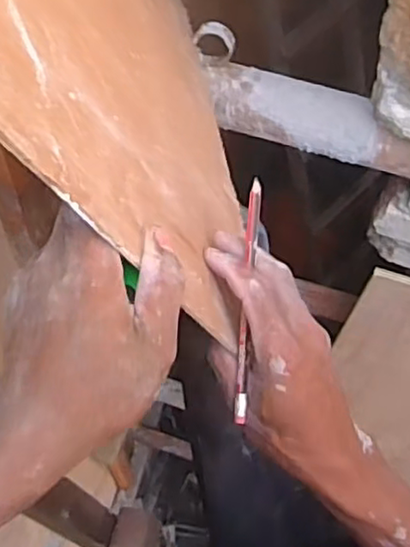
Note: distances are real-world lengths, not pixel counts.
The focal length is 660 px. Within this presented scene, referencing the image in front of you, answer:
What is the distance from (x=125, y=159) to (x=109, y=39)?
0.100 meters

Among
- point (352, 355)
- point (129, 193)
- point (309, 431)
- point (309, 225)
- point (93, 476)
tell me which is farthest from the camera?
point (309, 225)

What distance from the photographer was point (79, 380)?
0.313 metres

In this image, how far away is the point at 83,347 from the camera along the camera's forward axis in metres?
0.313

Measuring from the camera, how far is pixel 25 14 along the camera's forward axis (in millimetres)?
303

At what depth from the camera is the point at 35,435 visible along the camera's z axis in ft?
1.030

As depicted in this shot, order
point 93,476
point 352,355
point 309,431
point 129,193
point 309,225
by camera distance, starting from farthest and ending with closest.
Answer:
point 309,225 → point 93,476 → point 352,355 → point 309,431 → point 129,193

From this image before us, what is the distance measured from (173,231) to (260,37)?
169.5cm

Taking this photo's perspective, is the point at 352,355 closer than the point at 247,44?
Yes

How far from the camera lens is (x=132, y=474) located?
233.0 cm

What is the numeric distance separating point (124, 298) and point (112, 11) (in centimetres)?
23.3

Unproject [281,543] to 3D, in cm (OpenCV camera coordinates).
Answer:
(6.9, 24.3, 59.8)

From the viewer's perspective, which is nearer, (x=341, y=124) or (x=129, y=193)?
(x=129, y=193)

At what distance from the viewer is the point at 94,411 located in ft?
1.034

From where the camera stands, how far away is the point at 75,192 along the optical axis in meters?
0.291

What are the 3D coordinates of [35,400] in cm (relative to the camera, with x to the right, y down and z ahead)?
(-7.9, 5.9, 31.3)

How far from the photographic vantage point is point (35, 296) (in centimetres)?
32.5

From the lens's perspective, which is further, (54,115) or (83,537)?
(83,537)

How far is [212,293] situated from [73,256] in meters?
0.125

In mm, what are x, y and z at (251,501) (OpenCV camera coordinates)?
(44, 213, 624)

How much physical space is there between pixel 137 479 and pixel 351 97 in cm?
192.1

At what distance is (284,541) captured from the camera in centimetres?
59.7

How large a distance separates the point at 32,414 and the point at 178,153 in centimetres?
23.5
